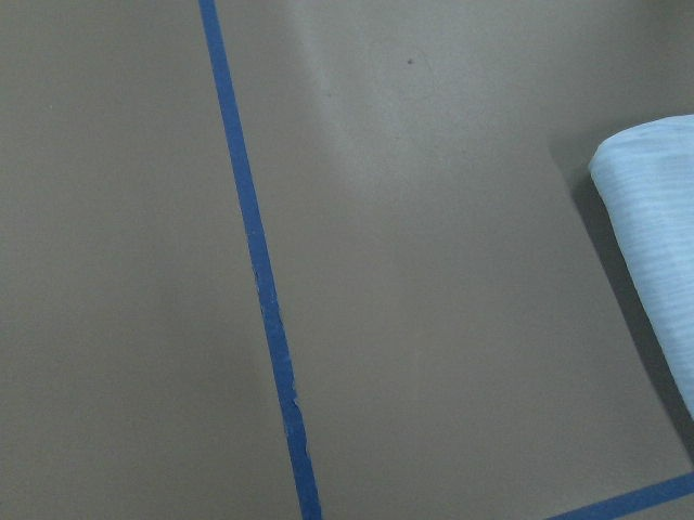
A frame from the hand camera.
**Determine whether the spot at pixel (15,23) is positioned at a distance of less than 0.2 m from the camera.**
no

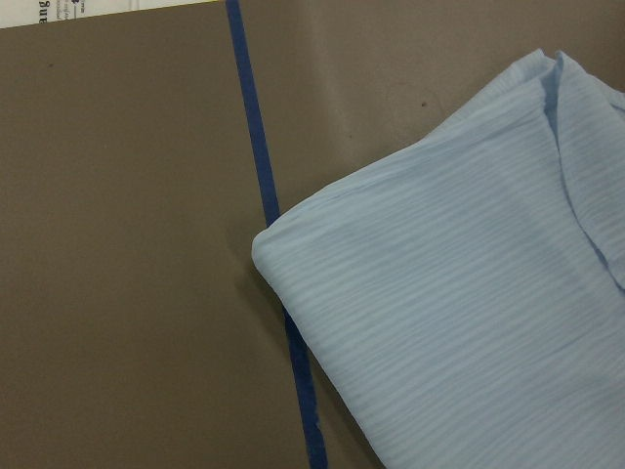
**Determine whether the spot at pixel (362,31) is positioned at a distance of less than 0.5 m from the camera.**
yes

